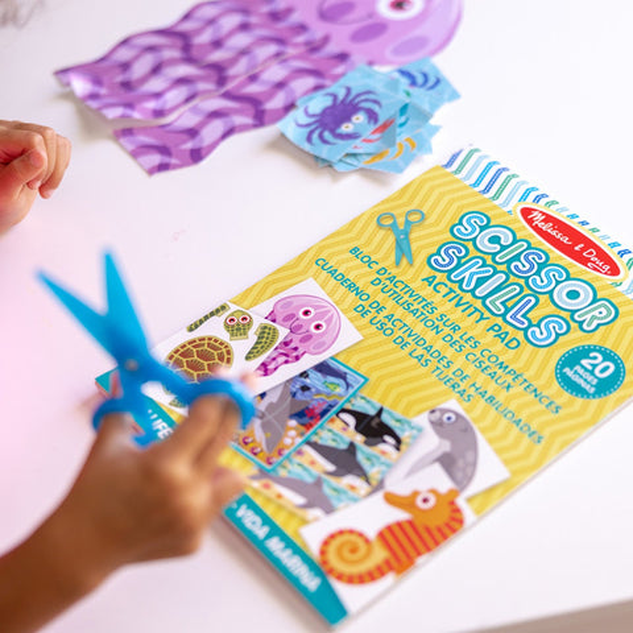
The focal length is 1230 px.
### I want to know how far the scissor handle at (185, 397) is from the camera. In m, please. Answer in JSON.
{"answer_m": 0.585}

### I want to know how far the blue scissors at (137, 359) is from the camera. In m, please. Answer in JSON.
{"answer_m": 0.579}

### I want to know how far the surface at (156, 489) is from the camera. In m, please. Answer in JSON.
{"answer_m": 0.538}

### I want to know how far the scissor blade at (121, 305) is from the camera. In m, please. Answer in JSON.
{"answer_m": 0.579}

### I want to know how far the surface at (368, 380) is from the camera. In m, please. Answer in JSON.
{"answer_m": 0.680}

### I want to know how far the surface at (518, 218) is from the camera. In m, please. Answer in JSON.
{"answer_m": 0.762}

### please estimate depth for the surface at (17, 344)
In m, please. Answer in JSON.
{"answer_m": 0.724}

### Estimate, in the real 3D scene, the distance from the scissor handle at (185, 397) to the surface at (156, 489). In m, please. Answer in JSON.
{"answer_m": 0.060}

